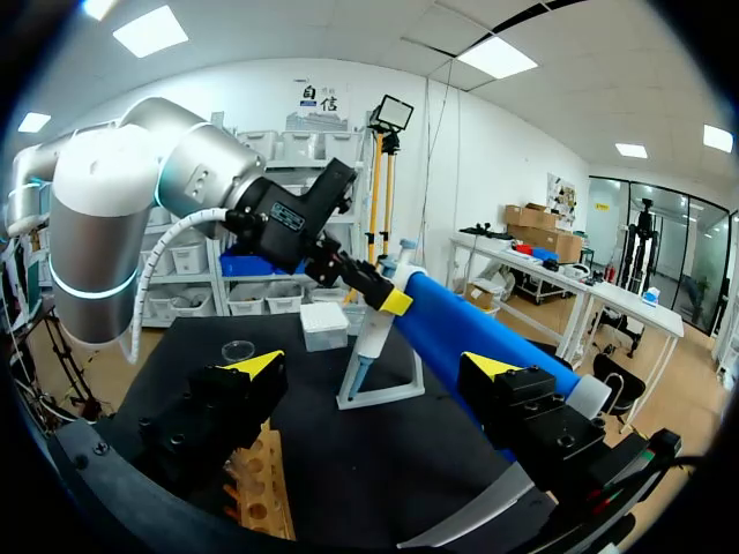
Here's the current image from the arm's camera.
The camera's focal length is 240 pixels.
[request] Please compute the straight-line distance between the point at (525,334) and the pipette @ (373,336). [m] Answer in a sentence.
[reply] The direct distance between the point at (525,334) and the pipette @ (373,336) works out to 2.3 meters.
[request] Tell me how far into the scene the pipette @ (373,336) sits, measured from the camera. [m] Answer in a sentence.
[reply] The camera's distance to the pipette @ (373,336) comes out to 0.3 meters.
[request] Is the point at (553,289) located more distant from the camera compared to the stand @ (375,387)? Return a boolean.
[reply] True
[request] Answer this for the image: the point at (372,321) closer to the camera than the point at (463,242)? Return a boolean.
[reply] True
